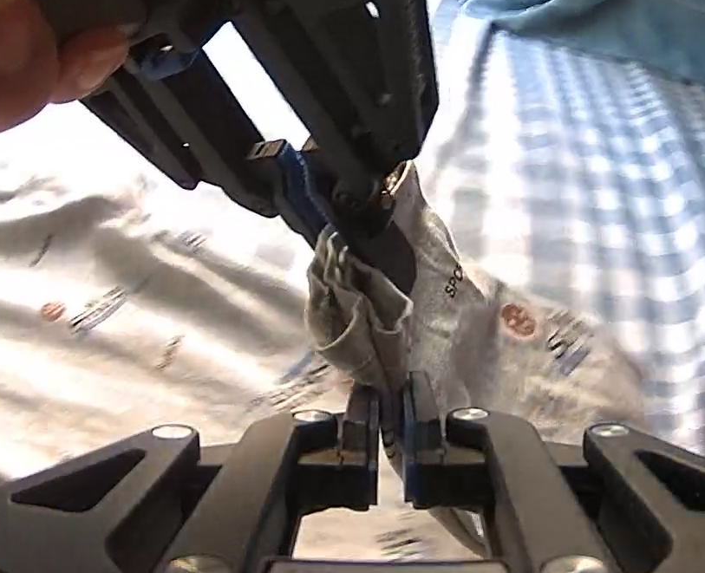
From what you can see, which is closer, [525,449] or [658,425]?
[525,449]

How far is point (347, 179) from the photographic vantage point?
0.144m

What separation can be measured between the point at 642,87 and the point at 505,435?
2.200 feet

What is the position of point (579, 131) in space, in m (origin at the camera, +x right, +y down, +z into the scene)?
(0.213, -0.144, 0.565)

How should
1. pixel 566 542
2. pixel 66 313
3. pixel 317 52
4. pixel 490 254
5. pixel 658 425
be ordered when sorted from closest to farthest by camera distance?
pixel 566 542 < pixel 317 52 < pixel 658 425 < pixel 66 313 < pixel 490 254

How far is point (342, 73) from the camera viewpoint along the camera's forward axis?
12.0 cm

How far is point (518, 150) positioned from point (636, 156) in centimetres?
11.7

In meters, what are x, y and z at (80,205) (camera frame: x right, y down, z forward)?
(-0.180, -0.051, 0.396)

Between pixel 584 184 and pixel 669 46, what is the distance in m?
0.411

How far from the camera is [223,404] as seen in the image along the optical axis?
12.90 inches

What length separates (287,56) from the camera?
0.393 ft

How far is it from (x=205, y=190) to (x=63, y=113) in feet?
0.658

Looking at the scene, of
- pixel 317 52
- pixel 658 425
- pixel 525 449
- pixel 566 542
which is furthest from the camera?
pixel 658 425

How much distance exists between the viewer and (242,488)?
0.252 feet

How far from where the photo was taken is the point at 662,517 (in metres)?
0.064

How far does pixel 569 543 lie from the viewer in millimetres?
62

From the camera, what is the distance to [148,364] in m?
0.341

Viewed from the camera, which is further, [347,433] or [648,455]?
[347,433]

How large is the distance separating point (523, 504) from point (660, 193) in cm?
49.9

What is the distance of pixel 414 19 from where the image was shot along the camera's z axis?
0.107 meters

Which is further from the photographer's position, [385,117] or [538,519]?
[385,117]

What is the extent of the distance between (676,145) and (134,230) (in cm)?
46.4

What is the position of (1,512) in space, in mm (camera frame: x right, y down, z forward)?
(-41, 27, 64)
